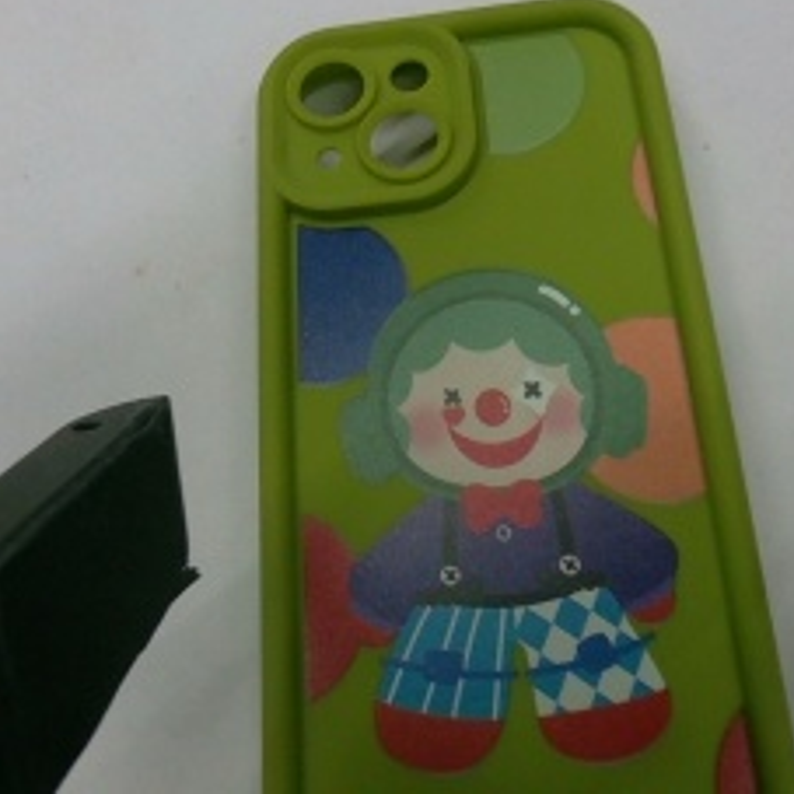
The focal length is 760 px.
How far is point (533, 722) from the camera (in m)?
0.119
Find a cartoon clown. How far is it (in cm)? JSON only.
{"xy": [505, 585], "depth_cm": 12.5}
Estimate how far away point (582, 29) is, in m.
0.154
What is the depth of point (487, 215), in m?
0.143
